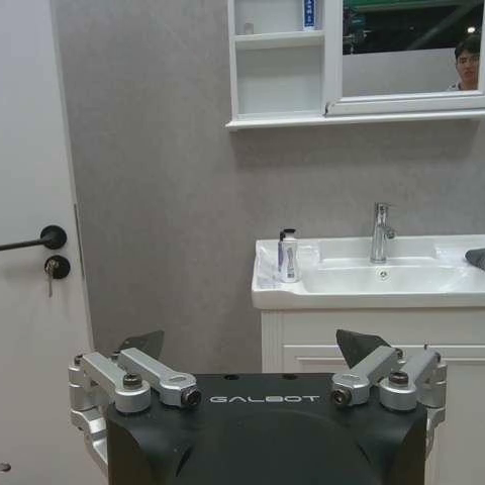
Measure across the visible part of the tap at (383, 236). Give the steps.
Actual size ≈ 18.6 cm
Opposite edges: (381, 262), (386, 203)
Size in the image = sqrt((386 - 381)^2 + (262 - 203)^2) = 59 px
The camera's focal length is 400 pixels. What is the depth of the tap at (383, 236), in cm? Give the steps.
Depth = focal length * actual size / size in the image = 400 * 18.6 / 59 = 126.1 cm
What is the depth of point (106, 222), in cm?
135.2
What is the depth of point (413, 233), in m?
1.274
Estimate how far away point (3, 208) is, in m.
0.855
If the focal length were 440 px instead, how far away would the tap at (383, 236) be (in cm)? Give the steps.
Depth = focal length * actual size / size in the image = 440 * 18.6 / 59 = 138.7 cm
